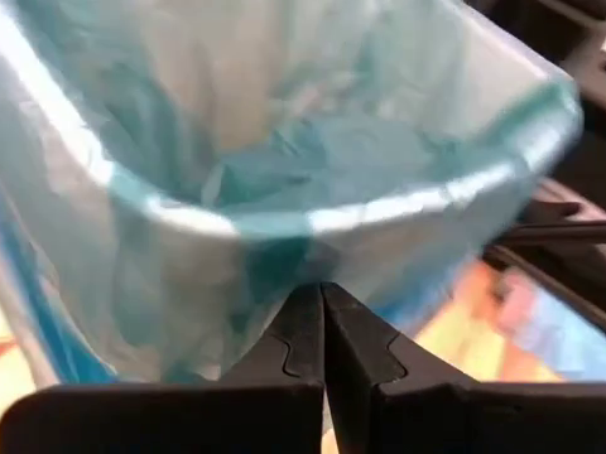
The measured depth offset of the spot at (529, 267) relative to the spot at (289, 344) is forty-seven centimetres.
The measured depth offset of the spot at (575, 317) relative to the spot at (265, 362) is forty-two centimetres.
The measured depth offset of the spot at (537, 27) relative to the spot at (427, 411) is sixty-three centimetres.
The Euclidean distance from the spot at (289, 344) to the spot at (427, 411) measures three centimetres.
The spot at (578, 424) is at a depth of four centimetres.
